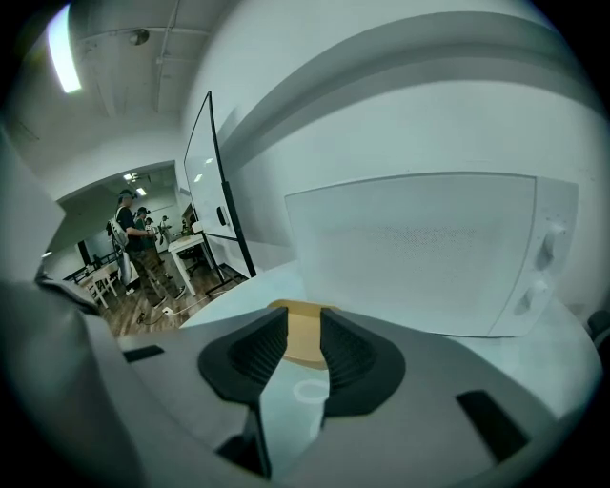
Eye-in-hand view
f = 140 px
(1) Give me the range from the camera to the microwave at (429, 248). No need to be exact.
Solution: 6 in
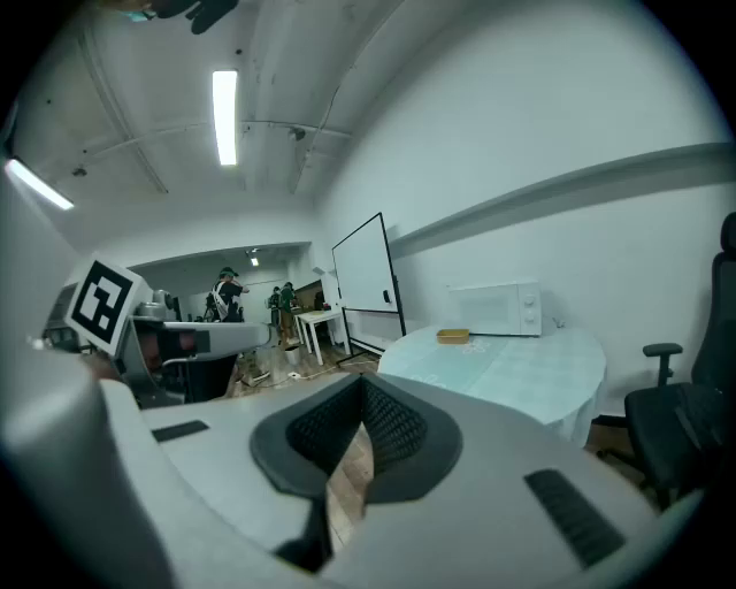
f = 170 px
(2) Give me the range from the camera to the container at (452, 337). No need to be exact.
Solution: 32 in
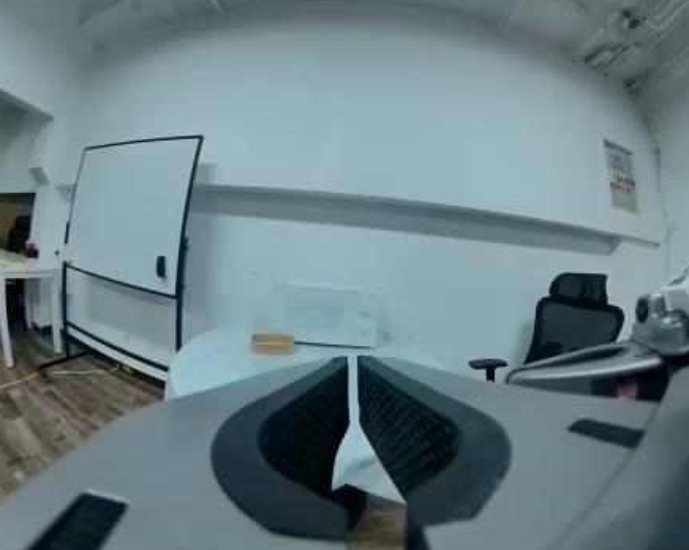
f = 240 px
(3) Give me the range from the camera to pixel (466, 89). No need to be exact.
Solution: 44 in
